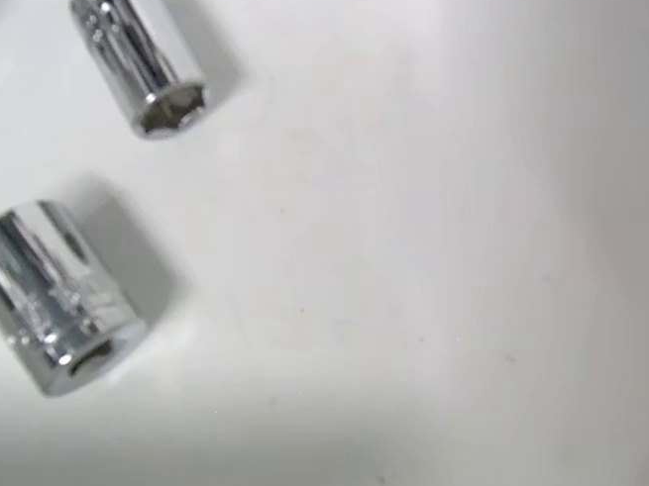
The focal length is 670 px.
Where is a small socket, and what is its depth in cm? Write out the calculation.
Pixel: (142, 52)
Edges: (101, 70), (179, 29)
Span in pixels = sqrt((179 - 101)^2 + (70 - 29)^2) = 88 px
True span: about 1.3 cm
Depth = focal length * true span / span in pixels = 670 * 1.3 / 88 = 9.9 cm
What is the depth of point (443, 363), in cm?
9.6
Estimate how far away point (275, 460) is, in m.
0.098
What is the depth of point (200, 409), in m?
0.099
